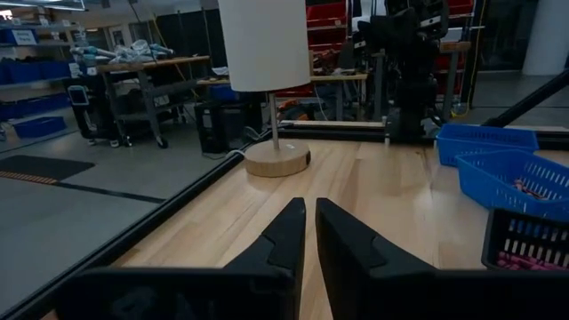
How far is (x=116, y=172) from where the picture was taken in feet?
9.62

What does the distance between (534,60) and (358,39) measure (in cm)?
498.4

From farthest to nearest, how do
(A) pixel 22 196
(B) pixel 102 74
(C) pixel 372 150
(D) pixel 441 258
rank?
(B) pixel 102 74 > (A) pixel 22 196 > (C) pixel 372 150 > (D) pixel 441 258

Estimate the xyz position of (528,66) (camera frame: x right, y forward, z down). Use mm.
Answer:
(3503, 4118, -1392)

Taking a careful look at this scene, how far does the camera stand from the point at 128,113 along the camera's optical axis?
3715 millimetres

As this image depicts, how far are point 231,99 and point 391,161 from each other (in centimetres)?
294.3

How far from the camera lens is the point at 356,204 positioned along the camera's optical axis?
0.45 metres

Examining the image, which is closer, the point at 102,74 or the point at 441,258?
the point at 441,258

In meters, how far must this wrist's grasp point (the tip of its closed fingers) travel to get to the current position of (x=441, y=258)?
0.29

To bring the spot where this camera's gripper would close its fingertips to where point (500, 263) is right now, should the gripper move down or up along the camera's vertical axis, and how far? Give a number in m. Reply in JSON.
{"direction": "down", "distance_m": 0.089}

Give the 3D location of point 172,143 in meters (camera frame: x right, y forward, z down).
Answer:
(-1.489, 3.744, -0.246)

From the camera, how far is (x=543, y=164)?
409mm

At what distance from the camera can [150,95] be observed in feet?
11.33

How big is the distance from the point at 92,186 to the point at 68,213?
499mm

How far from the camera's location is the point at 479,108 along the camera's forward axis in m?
3.54

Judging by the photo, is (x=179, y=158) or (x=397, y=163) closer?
(x=397, y=163)

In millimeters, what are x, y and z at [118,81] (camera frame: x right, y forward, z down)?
(-2094, 3568, -1013)

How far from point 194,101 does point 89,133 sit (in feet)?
4.82

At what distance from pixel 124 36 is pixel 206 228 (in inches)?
191.51

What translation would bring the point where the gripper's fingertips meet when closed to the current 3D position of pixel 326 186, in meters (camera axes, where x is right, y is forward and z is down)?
(0.063, 0.409, 0.024)

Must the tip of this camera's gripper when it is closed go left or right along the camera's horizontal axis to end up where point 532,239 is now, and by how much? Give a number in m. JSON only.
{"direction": "right", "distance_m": 0.256}

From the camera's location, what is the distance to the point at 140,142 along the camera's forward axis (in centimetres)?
389.2

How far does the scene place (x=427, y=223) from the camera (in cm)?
39.2

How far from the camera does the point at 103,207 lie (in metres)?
2.26

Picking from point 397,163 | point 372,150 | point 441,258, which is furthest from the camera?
point 372,150

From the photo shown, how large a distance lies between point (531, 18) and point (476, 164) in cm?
537.6

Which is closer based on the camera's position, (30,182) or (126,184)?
(126,184)
